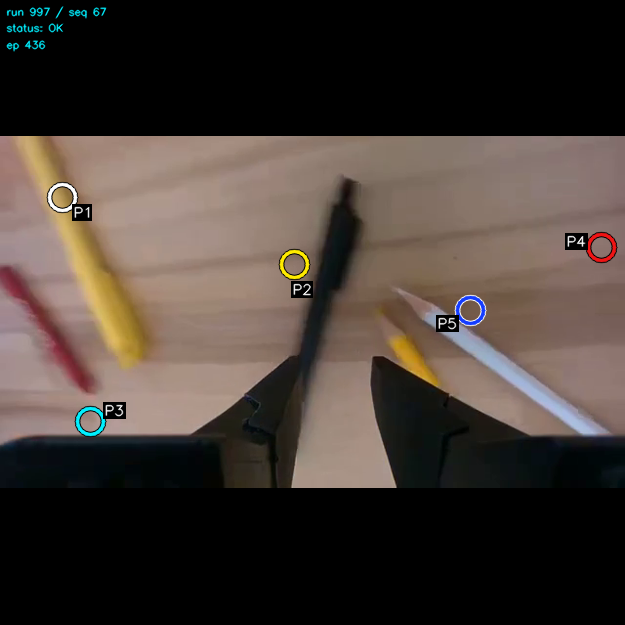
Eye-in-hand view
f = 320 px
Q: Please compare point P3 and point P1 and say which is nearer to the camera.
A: point P1
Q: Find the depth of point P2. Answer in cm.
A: 13.5
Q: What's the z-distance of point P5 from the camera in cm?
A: 12.2
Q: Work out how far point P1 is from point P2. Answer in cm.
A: 11.8
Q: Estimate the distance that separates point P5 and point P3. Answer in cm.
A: 23.8
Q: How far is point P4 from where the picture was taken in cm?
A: 10.4
